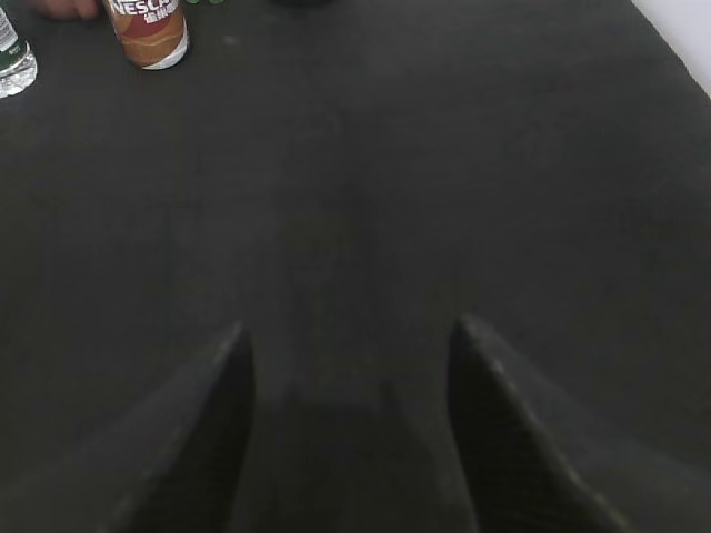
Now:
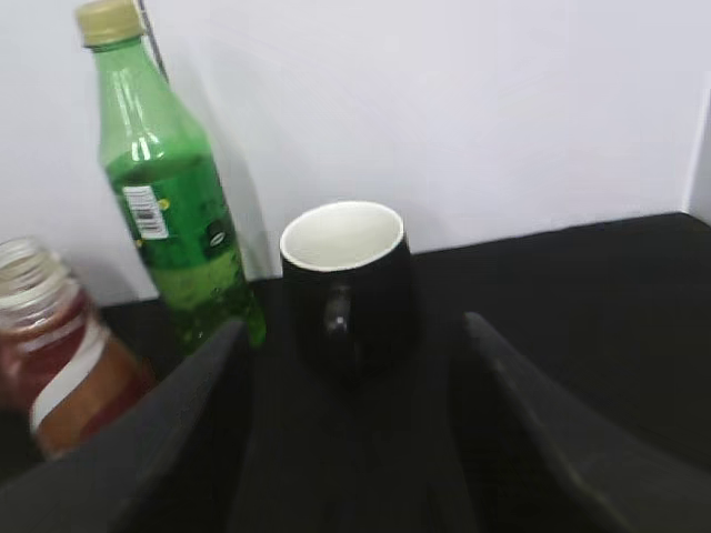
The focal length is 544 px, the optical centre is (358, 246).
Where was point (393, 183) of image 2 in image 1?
out of view
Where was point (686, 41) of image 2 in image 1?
out of view
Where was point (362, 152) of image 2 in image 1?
out of view
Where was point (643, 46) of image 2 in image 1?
out of view
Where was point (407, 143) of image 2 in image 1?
out of view
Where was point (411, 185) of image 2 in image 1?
out of view
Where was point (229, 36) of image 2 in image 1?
out of view
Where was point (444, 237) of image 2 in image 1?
out of view
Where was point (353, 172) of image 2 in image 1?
out of view
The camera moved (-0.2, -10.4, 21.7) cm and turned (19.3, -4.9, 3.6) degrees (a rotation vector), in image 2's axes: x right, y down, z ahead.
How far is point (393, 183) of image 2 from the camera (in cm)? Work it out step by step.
In image 1: out of view, so can't triangulate
Depth: about 50.0 cm
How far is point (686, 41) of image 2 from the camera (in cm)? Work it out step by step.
In image 1: out of view, so can't triangulate
Depth: about 45.7 cm
